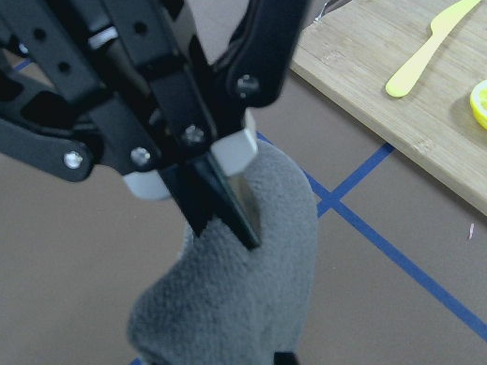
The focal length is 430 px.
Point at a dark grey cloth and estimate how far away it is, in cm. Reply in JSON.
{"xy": [229, 306], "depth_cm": 14.3}
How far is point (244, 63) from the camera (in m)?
0.120
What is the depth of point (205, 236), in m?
0.156
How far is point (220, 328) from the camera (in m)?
0.140
